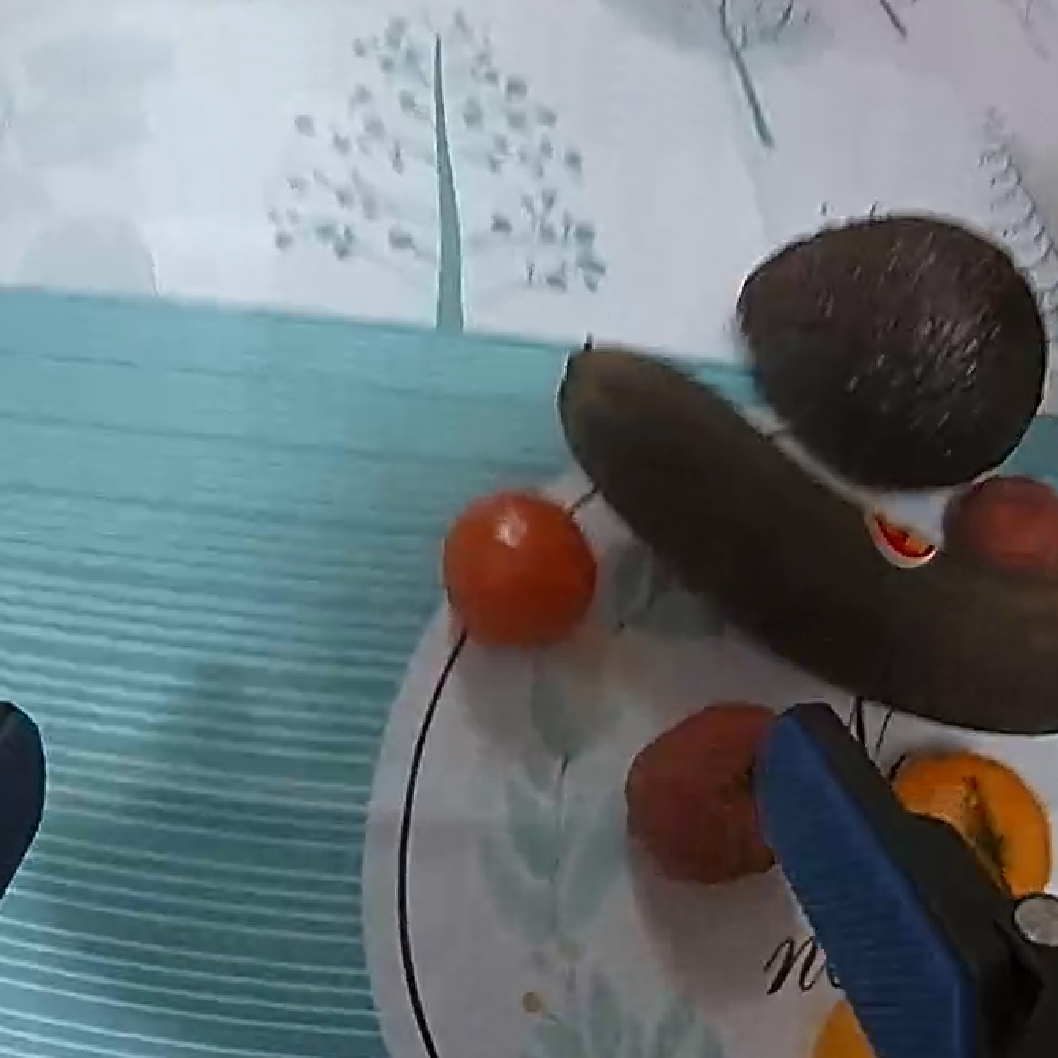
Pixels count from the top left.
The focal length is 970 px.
### Cropping in from just one edge, from which edge, bottom or top, would the tomato at 513,562 survive longer than the orange at 960,790?
bottom

### Is the avocado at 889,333 closer to the image's right edge than to its left edge?
yes

### If a person looks straight into the lens, is the tomato at 513,562 on their left side relative to the avocado?
no

### Is this statement false or true: the avocado is larger than the tomato at 513,562 in real life?
true

### If the photo were flipped upside down, which of the orange at 960,790 or the avocado would end up nearer the bottom edge?
the avocado

### If a camera's view just spans the avocado, would the tomato at 513,562 at that same distance fit inside it too?
yes

